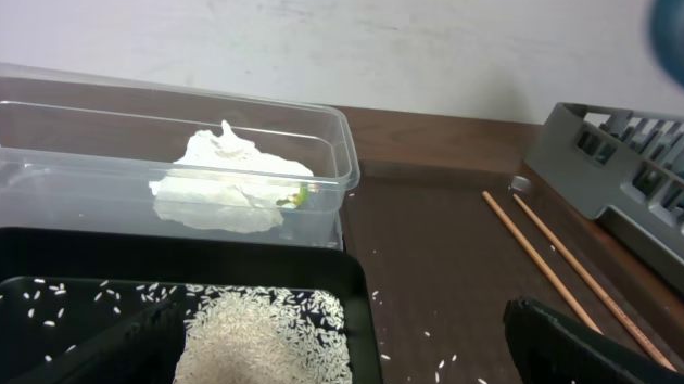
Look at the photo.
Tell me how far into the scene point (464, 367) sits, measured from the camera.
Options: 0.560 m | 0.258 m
0.258 m

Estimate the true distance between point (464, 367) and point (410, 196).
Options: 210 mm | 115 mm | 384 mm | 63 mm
210 mm

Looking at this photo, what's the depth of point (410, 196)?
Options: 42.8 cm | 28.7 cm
42.8 cm

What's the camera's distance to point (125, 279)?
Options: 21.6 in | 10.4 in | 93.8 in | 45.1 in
10.4 in

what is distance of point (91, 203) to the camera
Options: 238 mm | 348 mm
238 mm

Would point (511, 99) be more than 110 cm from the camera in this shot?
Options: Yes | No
No

